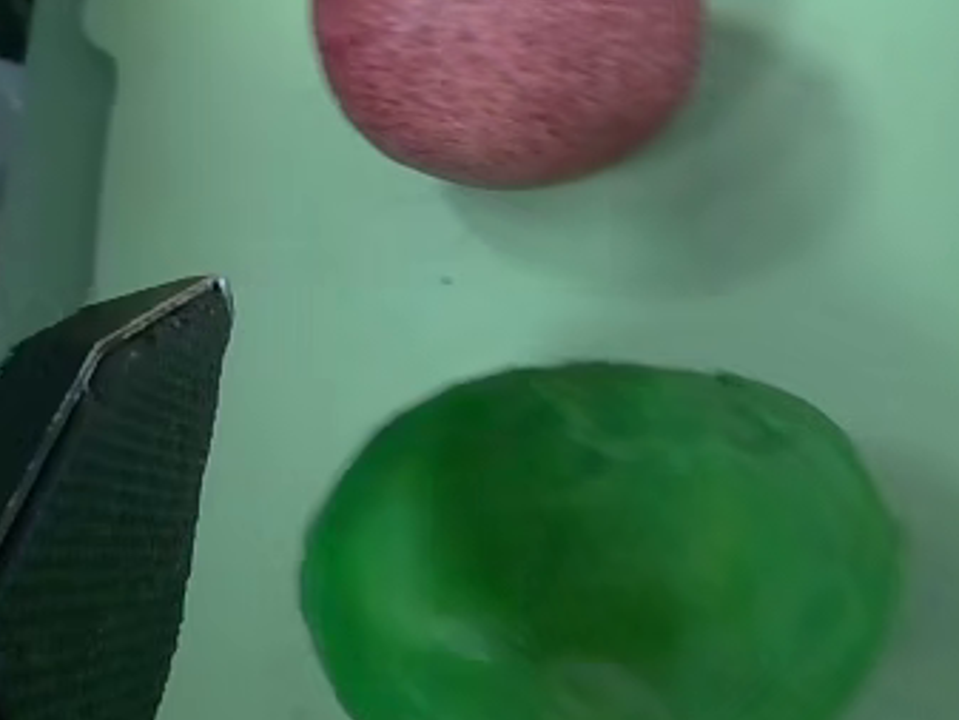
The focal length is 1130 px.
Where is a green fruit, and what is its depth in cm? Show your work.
Position in the image: (596, 584)
Edges: (303, 586), (897, 586)
Size in the image = 897 - 303 = 594 px
True size: about 6.6 cm
Depth = focal length * true size / size in the image = 1130 * 6.6 / 594 = 12.6 cm
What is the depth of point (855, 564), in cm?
12.3
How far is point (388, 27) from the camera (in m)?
0.173
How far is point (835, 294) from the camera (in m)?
0.186
